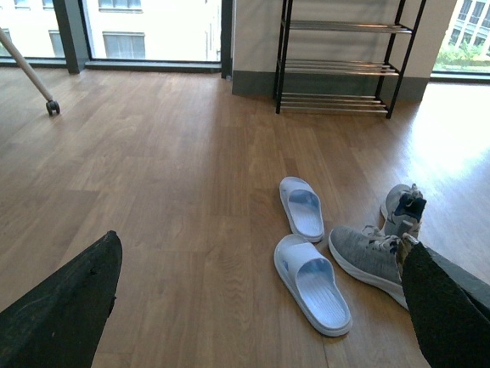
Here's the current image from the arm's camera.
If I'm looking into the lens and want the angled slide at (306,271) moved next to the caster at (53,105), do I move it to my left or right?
Right
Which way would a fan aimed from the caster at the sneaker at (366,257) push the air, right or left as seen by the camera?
Right
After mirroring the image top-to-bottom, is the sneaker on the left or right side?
Right
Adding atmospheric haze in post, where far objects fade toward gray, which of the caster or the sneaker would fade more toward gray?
The caster
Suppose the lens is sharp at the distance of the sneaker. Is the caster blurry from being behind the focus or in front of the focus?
Behind the focus
